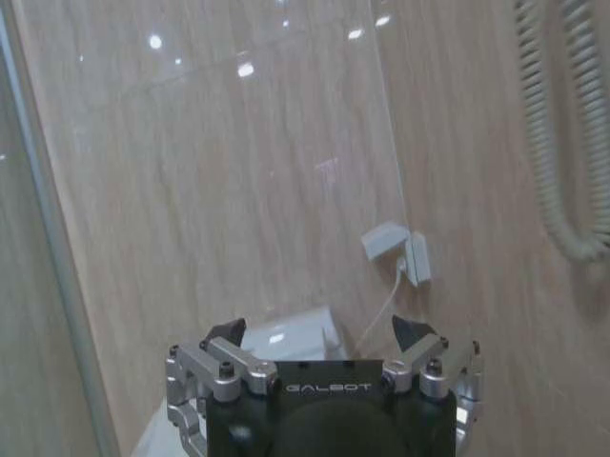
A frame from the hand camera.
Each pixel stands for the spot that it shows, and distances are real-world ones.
Question: How far would I have to move to get from pixel x=282, y=49 to pixel x=113, y=329 in a straight line? A rough figure will do. Write numbers in words.
Answer: Seventy-one centimetres

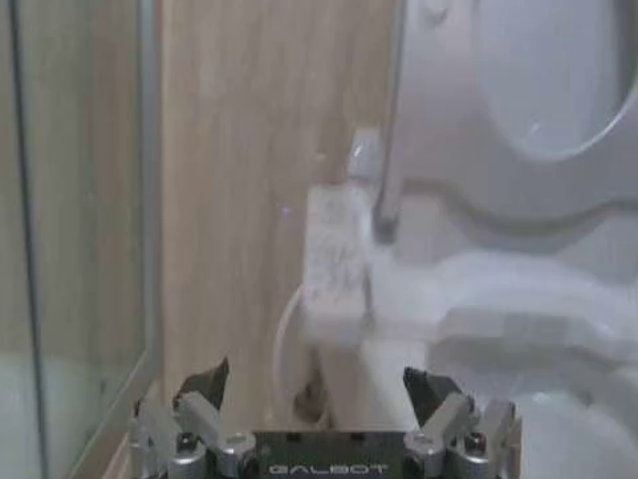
Question: How far would I have to move to get from pixel x=348, y=264 to pixel x=333, y=166 in a straight line? A rough figure will do. Write numbers in words.
Answer: Forty-three centimetres

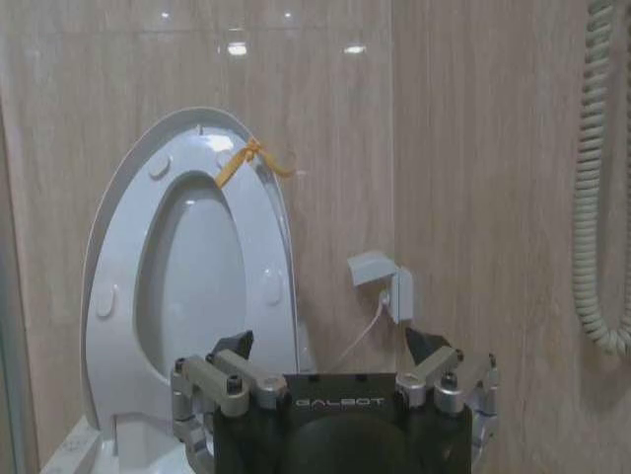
Question: How far would I have to move to get from pixel x=149, y=216 to pixel x=213, y=306 in a straight line? A rough figure will do. Write numbers in words.
Answer: Seventeen centimetres

